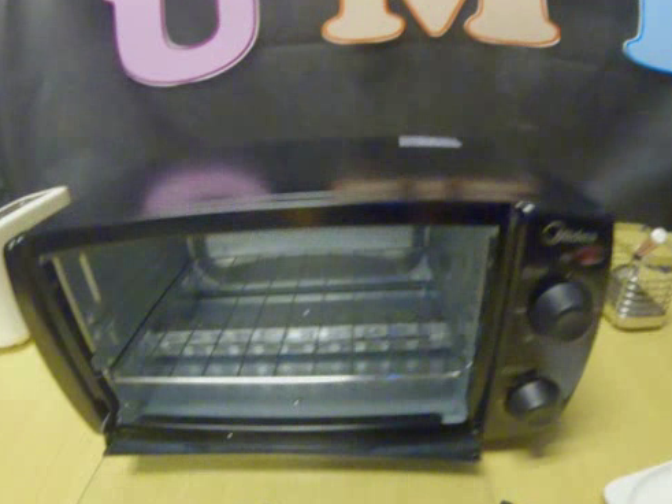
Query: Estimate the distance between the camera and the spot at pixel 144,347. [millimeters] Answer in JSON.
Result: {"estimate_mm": 334}
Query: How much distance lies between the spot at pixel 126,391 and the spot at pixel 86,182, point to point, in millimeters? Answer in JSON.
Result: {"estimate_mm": 634}
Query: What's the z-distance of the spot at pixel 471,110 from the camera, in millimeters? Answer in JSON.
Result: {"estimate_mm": 664}
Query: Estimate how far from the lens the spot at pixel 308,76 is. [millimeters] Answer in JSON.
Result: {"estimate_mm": 658}
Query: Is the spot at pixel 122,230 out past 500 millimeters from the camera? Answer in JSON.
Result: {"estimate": false}
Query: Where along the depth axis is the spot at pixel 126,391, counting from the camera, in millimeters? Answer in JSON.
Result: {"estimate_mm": 292}
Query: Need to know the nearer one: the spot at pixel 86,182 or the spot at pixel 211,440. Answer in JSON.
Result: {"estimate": "spot at pixel 211,440"}
